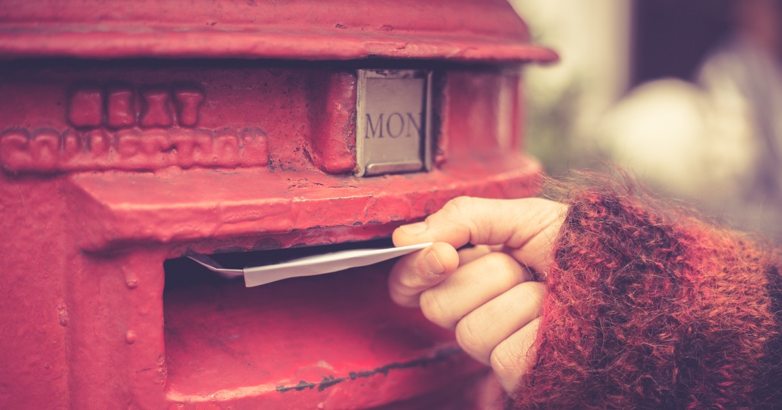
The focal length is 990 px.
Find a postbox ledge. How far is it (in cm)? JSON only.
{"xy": [275, 200], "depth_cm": 46.7}
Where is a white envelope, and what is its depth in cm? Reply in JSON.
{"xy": [310, 263], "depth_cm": 47.4}
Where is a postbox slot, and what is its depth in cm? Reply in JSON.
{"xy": [294, 332], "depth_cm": 52.3}
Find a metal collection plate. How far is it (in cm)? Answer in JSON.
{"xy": [393, 121], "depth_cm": 51.5}
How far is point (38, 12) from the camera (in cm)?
44.2
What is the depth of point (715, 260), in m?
0.521
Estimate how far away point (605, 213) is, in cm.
50.5
